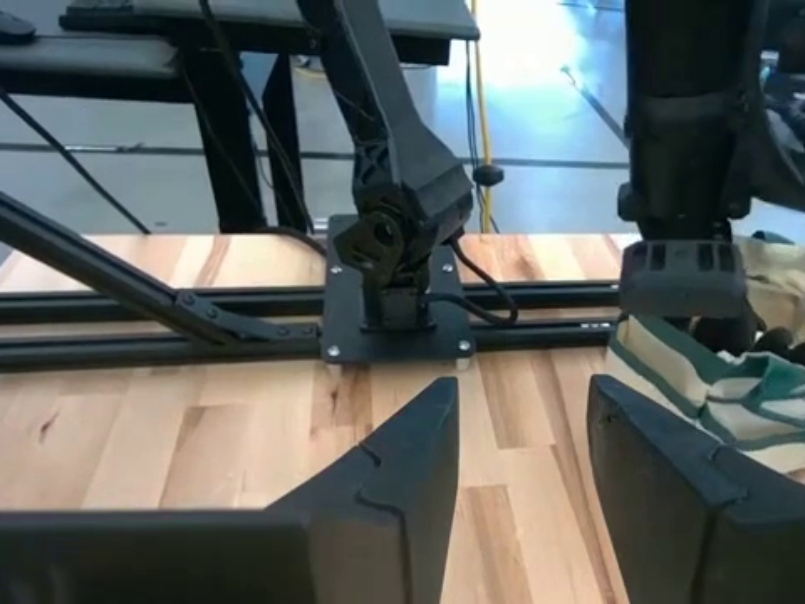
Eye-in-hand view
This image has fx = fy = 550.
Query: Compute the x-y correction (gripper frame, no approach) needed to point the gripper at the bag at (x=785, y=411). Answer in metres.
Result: 0.169 m right / 0.114 m down
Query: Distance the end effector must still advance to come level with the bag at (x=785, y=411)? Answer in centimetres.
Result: 17.9 cm
